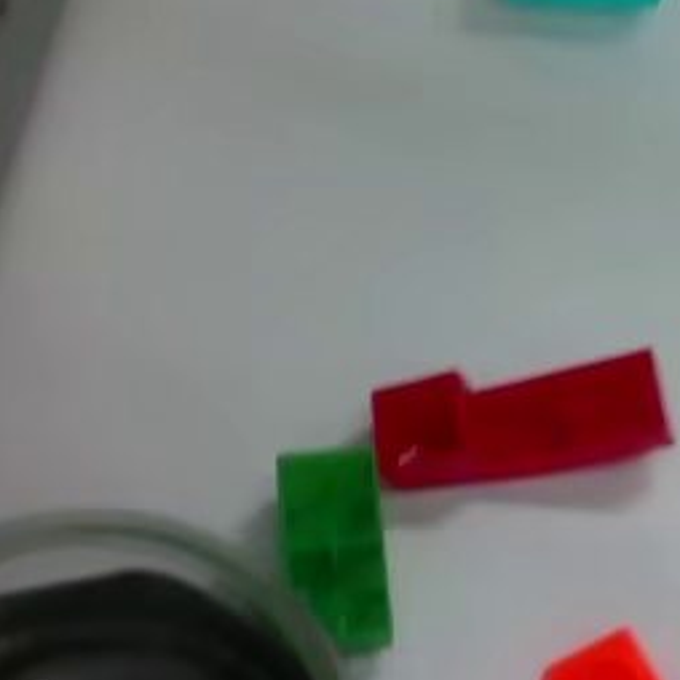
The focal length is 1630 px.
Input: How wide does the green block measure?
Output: 0.6 inches
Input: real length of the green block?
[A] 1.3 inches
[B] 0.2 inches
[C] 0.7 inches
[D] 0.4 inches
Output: [A] 1.3 inches
